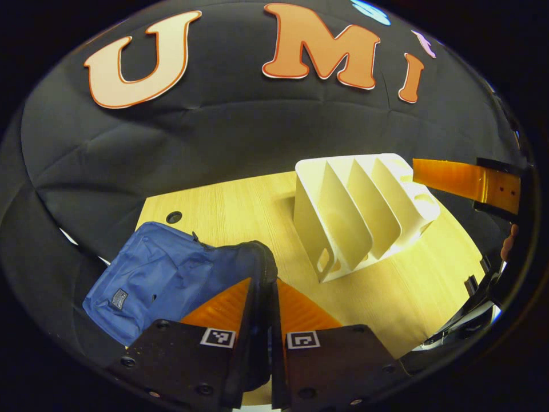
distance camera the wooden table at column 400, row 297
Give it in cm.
33.6 cm
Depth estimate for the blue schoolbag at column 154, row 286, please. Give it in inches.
10.8 in
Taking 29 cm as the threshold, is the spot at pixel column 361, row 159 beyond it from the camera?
Yes
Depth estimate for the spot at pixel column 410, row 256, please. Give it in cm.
42.3 cm
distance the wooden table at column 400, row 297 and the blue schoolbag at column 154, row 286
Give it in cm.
58.5 cm
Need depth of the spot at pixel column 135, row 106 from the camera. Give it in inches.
11.5 in
